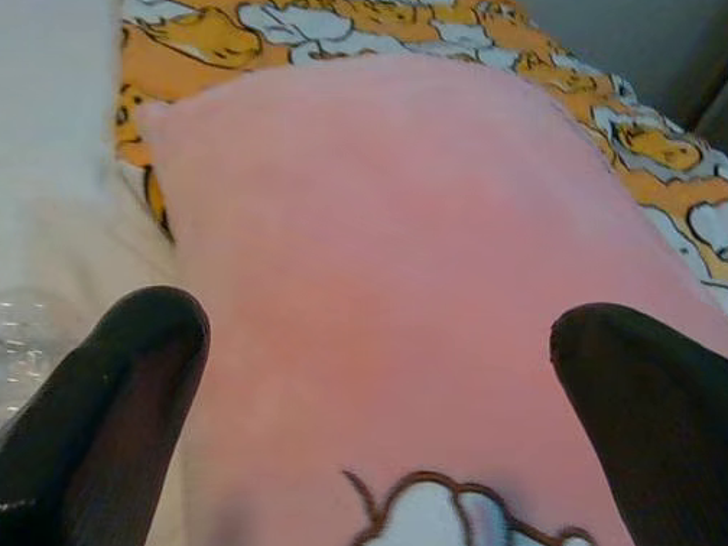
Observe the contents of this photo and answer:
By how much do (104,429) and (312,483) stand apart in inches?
4.66

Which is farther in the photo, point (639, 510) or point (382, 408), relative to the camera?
point (382, 408)

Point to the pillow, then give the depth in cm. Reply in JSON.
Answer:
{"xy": [419, 309], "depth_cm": 20.0}

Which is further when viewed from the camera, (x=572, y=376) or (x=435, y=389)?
(x=435, y=389)

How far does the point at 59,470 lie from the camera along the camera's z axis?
0.057 m

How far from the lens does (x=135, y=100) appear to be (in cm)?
50.7

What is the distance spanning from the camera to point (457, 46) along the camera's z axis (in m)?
0.862

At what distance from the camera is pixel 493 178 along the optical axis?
24.7cm

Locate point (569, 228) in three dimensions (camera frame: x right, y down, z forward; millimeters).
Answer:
(81, -17, 236)

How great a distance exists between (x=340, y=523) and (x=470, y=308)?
81 mm

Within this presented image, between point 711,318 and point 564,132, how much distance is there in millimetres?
111

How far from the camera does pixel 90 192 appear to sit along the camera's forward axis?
0.416m

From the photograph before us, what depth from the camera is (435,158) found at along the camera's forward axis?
0.826ft

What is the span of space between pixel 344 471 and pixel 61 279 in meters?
0.257

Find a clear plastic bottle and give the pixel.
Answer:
[7, 351]

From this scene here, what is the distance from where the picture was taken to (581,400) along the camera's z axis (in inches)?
3.94

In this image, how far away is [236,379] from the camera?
204mm

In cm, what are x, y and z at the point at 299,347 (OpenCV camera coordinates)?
(-2.2, 2.5, 19.8)

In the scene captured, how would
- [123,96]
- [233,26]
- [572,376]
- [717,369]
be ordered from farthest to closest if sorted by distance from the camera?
[233,26], [123,96], [572,376], [717,369]
